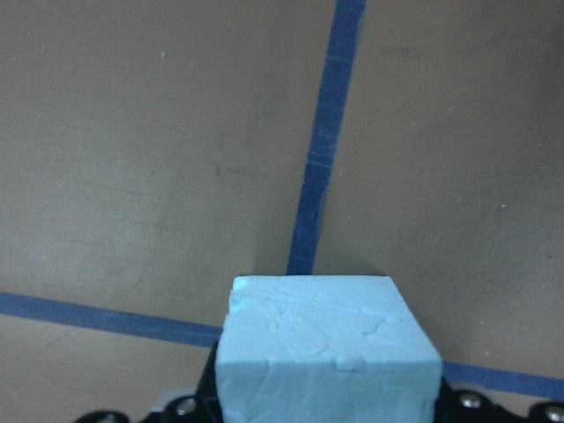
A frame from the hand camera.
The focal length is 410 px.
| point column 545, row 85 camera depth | 14.4 cm |
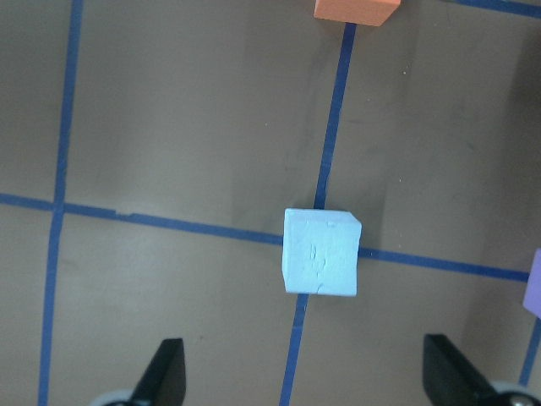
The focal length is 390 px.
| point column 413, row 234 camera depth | 37.1 cm |
